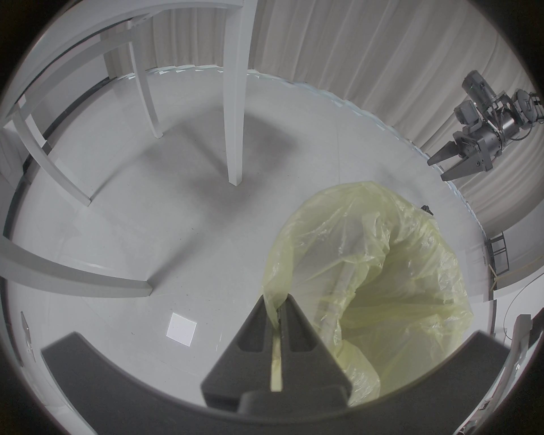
[request] Depth to the surface at (362, 163), please. Give it in inches. No need to be exact. Number only.
[reply] 21
[request] Which is nearest the camera out of the surface at (248, 93) and the surface at (219, 196)?
[reply] surface at (219, 196)
[request] From the surface at (219, 196), how far is the surface at (248, 93)? Give it in inches. No need to be exact. Number only.
[reply] 27
